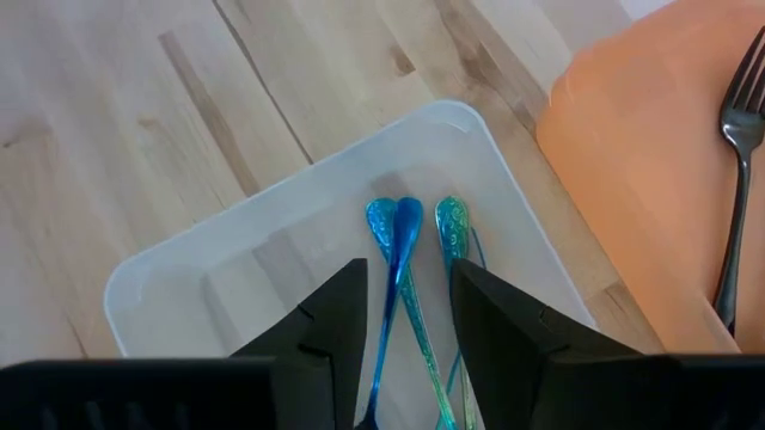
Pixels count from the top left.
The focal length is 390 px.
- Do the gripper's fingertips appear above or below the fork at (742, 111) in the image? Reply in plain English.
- The gripper's fingertips appear below the fork at (742, 111) in the image.
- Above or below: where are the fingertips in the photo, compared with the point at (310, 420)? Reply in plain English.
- In the photo, the fingertips are above the point at (310, 420).
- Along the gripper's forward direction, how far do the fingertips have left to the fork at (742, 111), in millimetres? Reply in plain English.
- In the gripper's forward direction, the gap from the tips to the fork at (742, 111) measures 137 mm.
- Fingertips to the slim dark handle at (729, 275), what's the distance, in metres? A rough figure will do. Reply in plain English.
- The slim dark handle at (729, 275) is located 0.22 m from the end effector's fingertips.
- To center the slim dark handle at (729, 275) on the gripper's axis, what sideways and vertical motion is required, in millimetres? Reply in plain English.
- The sideways and vertical offset from the gripper's axis to the slim dark handle at (729, 275) is 186 mm right and 54 mm down.
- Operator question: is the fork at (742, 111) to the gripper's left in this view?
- No
